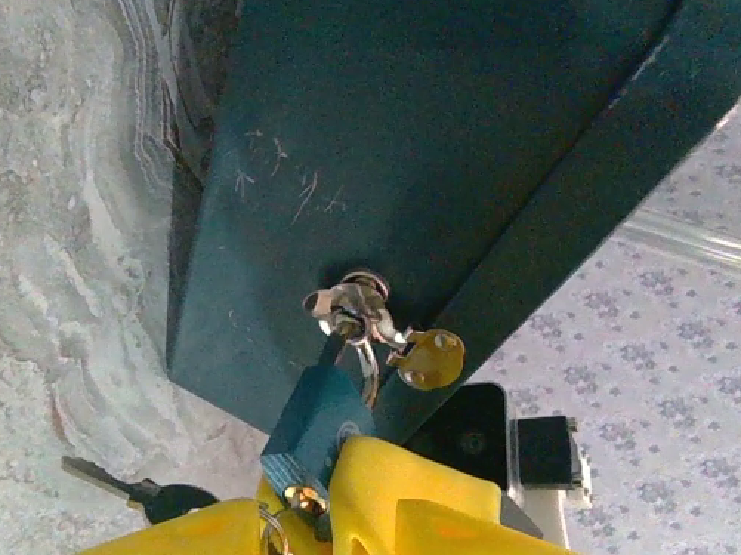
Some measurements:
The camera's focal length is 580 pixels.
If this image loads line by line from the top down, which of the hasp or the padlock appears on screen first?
the hasp
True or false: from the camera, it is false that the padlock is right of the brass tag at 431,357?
true
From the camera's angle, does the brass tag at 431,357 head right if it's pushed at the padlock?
no
